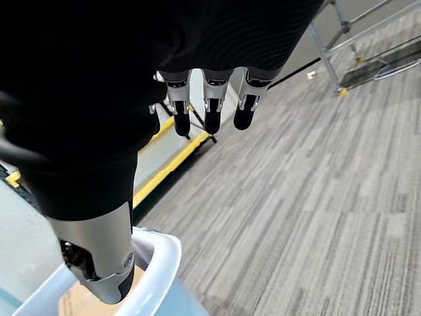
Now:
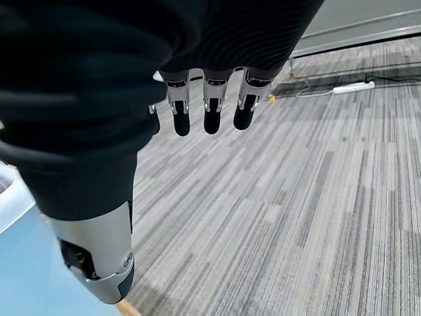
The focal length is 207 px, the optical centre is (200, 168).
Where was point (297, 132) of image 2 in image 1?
[392, 119]
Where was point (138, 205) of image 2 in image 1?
[224, 238]
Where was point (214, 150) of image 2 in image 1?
[290, 164]
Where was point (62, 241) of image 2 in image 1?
on the gripper
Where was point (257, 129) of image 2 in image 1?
[337, 129]
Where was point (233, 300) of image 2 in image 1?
out of view
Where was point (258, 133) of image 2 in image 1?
[340, 133]
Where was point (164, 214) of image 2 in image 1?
[254, 244]
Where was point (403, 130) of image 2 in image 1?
out of view
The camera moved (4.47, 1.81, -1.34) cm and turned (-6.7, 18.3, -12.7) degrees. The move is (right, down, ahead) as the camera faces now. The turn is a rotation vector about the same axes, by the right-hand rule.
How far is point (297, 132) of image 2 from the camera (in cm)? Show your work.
Match in image 1: (392, 119)
Lens distortion: small
Corrected for the turn = (392, 119) rotated by (6.7, -18.3, 12.7) degrees = (304, 135)
Parallax in x = 304 - 297 = 7 px, too small to triangulate
Estimated depth ≈ 129.6 cm
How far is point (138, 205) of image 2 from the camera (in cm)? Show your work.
Match in image 1: (224, 238)
Lens distortion: small
Corrected for the turn = (224, 238) rotated by (6.7, -18.3, 12.7) degrees = (145, 209)
Parallax in x = 145 - 138 = 7 px, too small to triangulate
Estimated depth ≈ 117.7 cm
